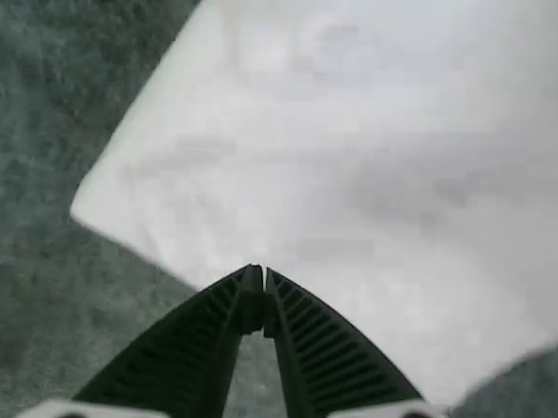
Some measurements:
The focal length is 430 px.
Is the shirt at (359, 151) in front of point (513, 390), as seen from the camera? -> yep
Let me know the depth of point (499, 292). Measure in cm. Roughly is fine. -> 18 centimetres
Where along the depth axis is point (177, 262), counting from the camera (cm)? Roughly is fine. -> 18 centimetres
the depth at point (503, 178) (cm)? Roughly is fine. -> 16 centimetres
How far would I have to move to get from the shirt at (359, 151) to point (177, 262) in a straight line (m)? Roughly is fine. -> 0.09 metres
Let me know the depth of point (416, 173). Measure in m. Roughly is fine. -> 0.16 metres
